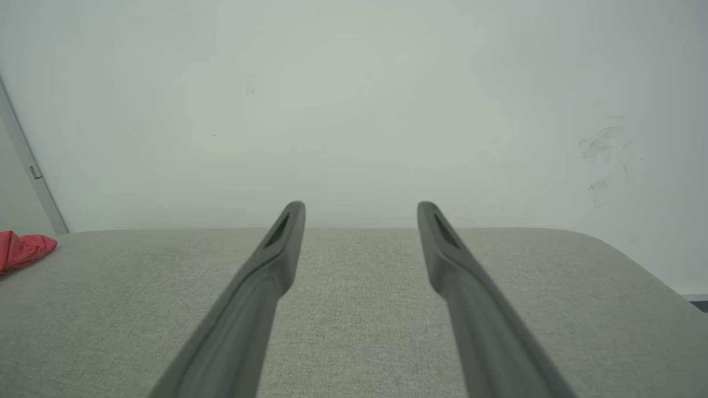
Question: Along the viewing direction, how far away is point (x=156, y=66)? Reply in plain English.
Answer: The camera sees point (x=156, y=66) at a depth of 61.0 cm.

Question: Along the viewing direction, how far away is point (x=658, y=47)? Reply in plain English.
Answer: The camera sees point (x=658, y=47) at a depth of 48.2 cm.

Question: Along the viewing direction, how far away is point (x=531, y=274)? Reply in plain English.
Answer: The camera sees point (x=531, y=274) at a depth of 35.8 cm.

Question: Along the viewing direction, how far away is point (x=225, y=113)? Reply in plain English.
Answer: The camera sees point (x=225, y=113) at a depth of 63.0 cm.

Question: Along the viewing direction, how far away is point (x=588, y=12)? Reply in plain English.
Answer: The camera sees point (x=588, y=12) at a depth of 48.0 cm.

